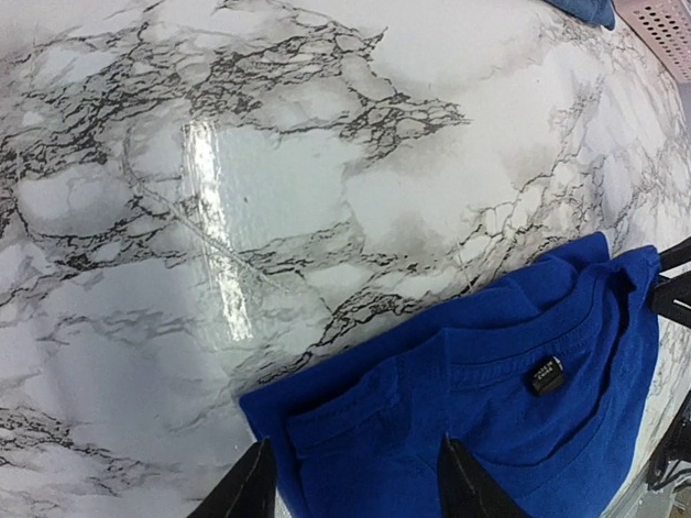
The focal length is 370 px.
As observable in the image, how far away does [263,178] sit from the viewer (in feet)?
0.396

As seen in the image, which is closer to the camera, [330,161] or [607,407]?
[330,161]

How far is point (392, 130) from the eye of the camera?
0.467ft

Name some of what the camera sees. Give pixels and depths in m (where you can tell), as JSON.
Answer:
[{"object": "pink lattice basket", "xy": [666, 29]}, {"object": "shirt", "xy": [490, 414], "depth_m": 0.142}]

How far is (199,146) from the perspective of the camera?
111mm

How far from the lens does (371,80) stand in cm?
13.9

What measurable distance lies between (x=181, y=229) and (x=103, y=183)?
30 mm

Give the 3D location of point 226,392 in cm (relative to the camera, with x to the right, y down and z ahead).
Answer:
(-4.0, 4.4, 11.4)

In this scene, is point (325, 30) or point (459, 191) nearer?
point (325, 30)

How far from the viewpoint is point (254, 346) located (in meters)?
0.119

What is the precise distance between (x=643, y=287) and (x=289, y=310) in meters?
0.197

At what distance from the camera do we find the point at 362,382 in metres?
0.120

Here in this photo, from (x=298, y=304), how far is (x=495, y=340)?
0.079m

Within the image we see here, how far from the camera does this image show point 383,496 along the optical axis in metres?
0.125

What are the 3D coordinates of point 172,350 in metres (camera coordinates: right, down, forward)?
(-0.055, 0.029, 0.107)

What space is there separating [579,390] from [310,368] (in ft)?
0.458

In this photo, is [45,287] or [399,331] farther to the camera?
[399,331]

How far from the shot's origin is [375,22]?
140mm
